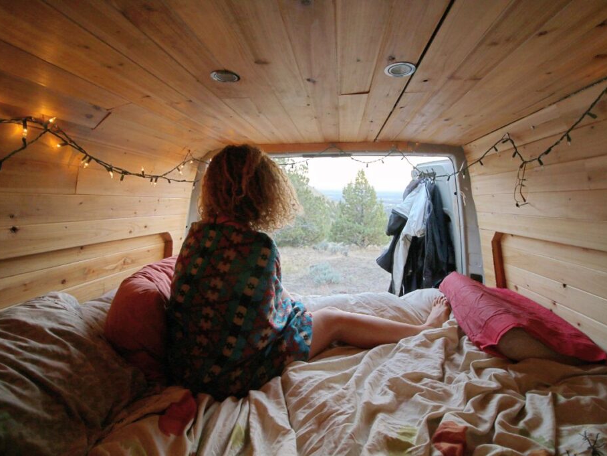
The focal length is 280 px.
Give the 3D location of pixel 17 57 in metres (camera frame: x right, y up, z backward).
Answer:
(-0.88, 0.52, -0.89)

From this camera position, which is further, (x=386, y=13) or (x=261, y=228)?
(x=261, y=228)

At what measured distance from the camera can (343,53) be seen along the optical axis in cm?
92

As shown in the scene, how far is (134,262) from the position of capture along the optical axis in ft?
6.15

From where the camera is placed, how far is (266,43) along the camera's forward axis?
0.87 metres

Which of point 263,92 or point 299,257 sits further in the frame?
point 299,257

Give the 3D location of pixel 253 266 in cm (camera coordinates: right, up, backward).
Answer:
(-19, -15, -107)

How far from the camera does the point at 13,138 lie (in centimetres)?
104

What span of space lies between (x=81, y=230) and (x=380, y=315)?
1.66 m

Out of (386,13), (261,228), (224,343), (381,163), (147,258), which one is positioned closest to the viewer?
(386,13)

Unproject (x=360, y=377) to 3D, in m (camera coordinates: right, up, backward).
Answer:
(0.22, -0.58, -1.07)

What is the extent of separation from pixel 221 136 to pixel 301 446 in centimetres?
183

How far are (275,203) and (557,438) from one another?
1.19m

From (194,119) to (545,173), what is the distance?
190 centimetres

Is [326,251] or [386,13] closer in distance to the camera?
[386,13]

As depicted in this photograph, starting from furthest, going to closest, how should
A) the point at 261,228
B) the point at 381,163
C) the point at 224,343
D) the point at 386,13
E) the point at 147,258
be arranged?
the point at 381,163 > the point at 147,258 > the point at 261,228 > the point at 224,343 > the point at 386,13

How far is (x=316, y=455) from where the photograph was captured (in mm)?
751

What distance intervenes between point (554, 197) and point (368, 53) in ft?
3.91

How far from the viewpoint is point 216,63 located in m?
1.00

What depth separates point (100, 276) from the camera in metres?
1.58

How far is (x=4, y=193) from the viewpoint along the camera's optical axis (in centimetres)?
105

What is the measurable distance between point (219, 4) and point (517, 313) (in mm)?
1618

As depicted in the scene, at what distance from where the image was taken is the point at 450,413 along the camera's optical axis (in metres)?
0.84
